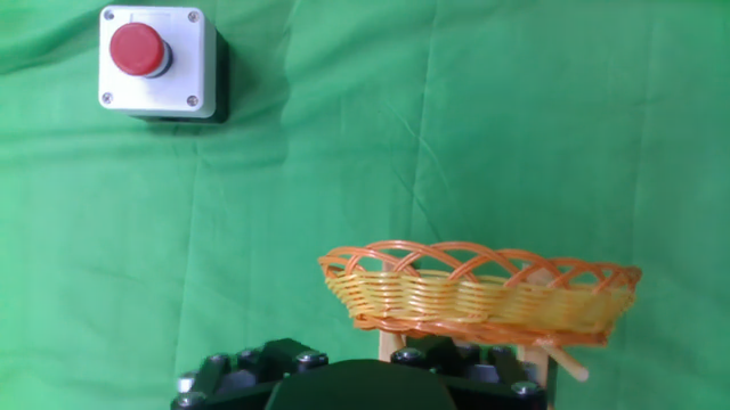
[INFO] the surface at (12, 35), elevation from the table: 0.0 cm
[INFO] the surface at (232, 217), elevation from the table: 0.0 cm
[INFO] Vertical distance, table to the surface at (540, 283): 14.1 cm
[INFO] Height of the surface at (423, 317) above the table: 13.1 cm
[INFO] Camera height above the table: 42.7 cm
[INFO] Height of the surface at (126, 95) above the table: 6.8 cm
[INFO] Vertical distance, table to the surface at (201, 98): 6.7 cm
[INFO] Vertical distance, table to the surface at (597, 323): 13.2 cm
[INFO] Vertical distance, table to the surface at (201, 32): 6.7 cm
